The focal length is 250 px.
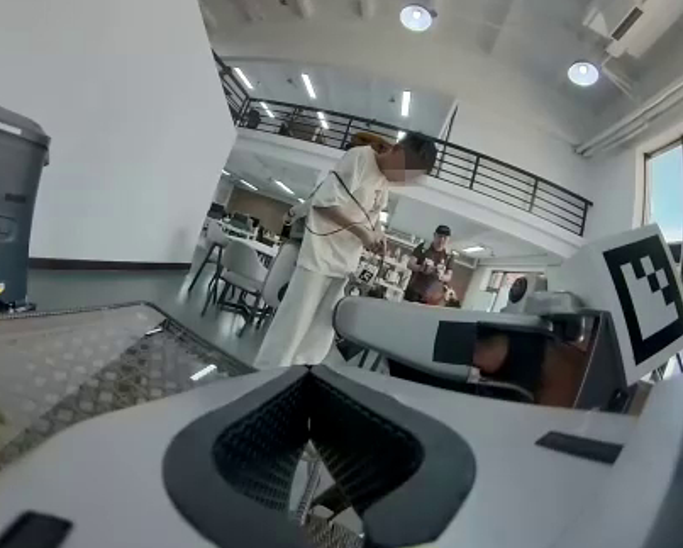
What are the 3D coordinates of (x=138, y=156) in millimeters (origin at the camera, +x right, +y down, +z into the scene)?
(-1772, -1000, 1673)

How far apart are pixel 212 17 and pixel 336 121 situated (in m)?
4.29

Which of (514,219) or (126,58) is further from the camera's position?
(514,219)

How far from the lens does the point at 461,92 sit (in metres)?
4.17

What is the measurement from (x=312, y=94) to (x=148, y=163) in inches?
218.95

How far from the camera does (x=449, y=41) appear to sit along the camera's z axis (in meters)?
3.83

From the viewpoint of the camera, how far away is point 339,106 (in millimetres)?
6062

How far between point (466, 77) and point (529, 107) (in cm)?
145.3

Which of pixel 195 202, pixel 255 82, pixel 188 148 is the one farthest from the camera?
pixel 255 82

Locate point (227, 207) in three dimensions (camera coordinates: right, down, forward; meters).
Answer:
(-3.714, -2.143, 7.660)

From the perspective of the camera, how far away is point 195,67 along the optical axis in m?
1.75

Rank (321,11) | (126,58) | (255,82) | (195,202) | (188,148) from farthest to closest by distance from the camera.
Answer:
(255,82) → (321,11) → (195,202) → (188,148) → (126,58)

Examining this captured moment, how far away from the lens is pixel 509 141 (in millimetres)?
4320

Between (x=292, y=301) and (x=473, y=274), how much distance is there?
775.6cm

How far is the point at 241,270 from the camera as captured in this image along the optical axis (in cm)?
195.9

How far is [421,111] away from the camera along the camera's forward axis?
204.86 inches

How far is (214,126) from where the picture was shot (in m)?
2.42

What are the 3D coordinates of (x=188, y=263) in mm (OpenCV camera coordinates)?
(-2038, -101, 3068)

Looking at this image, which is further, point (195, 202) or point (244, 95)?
point (244, 95)

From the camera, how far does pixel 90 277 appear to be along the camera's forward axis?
1.57 meters

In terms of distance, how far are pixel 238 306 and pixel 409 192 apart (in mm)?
3334

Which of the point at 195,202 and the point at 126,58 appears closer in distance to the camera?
the point at 126,58

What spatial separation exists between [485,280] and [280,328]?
783.0cm
